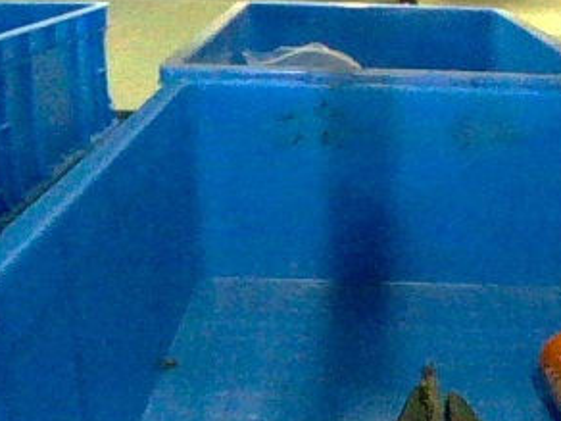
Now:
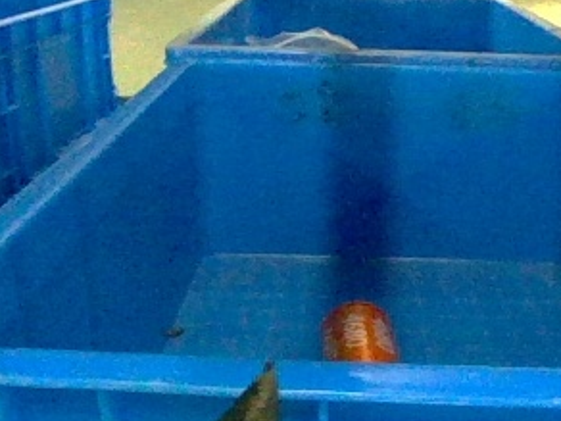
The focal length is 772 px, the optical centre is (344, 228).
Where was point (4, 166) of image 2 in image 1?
out of view
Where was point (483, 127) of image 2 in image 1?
[486, 149]
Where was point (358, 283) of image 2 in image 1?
[358, 310]
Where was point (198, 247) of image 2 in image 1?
[193, 271]
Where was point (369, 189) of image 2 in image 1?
[369, 212]
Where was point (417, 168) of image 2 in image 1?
[419, 190]
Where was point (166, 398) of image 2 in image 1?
out of view
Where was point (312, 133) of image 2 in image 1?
[310, 155]
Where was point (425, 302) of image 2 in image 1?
[427, 330]
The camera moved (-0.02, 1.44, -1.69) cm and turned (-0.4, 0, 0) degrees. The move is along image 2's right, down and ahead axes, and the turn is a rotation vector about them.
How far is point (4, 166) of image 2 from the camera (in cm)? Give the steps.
In image 1: out of view, so can't triangulate
Depth ≈ 69.8 cm
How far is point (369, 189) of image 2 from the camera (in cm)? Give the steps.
In image 1: (369, 212)
Lens distortion: small
Without the rotation = (369, 212) rotated by (0.4, 0, 0) degrees = (369, 207)
Disparity in y = 207 − 189 = 18 px
Pixels from centre = 207 − 228 = -21 px
Depth = (focal length × move down − pixels from centre × move ahead) ÷ disparity = (772 × 1.44 − (-21) × (-1.69)) ÷ 18 = (1111.68 − 35.49) ÷ 18 = 1076.19 ÷ 18 = 59.8 cm
